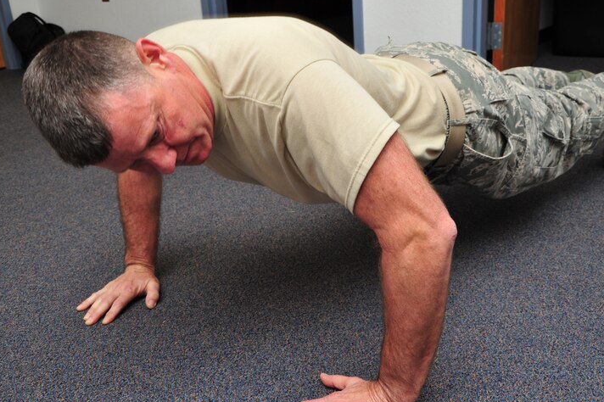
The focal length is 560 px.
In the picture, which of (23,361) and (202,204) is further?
(202,204)

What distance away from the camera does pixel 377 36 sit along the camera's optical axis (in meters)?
2.37

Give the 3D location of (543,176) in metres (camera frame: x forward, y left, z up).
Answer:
(1.24, -0.54, 0.05)

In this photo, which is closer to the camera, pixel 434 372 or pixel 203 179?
pixel 434 372

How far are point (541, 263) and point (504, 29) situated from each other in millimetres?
1341

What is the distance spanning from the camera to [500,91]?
44.2 inches

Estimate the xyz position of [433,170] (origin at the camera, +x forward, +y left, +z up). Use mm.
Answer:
(1080, -255, 60)

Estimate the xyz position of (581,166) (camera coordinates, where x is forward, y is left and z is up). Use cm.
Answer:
(162, -82, 10)

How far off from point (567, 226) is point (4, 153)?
1.96 meters

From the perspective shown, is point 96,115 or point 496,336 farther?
point 496,336

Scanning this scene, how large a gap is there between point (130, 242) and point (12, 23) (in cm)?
325

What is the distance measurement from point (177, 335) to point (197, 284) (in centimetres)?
18

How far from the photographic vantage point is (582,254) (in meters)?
1.18

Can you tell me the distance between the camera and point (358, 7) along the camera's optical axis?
2361 mm

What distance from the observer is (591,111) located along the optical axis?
1.31 metres

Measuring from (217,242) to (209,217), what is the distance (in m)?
0.16

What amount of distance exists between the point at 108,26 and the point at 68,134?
3.10 meters

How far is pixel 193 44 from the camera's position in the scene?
2.86 ft

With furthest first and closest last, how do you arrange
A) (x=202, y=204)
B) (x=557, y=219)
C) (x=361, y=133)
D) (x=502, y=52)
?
(x=502, y=52) → (x=202, y=204) → (x=557, y=219) → (x=361, y=133)

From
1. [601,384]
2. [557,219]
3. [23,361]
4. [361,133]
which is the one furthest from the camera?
[557,219]

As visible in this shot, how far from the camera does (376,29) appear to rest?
236cm

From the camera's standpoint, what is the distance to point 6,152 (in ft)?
7.16

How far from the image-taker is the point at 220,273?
124 cm
